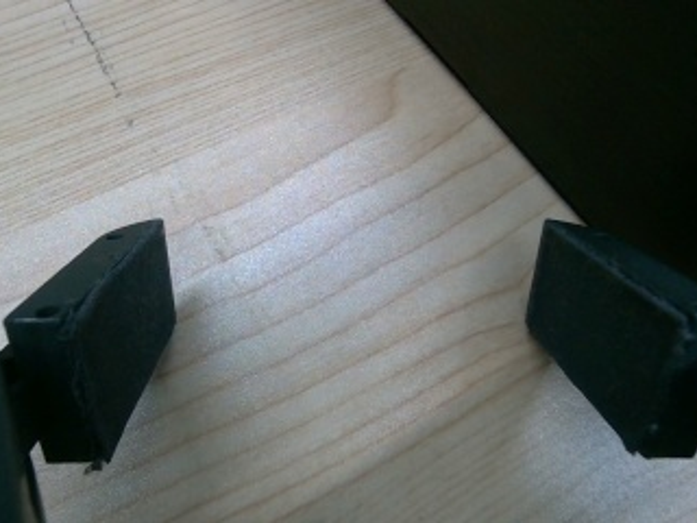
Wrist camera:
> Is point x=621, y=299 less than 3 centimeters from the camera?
No
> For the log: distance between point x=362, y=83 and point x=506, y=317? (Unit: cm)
About 7.2 centimeters
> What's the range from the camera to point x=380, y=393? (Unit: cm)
About 9.5 centimeters
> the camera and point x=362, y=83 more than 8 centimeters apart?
Yes
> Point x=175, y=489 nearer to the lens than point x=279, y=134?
Yes
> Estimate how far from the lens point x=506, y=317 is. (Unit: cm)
About 10.4 centimeters
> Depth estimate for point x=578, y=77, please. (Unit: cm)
About 9.7 centimeters
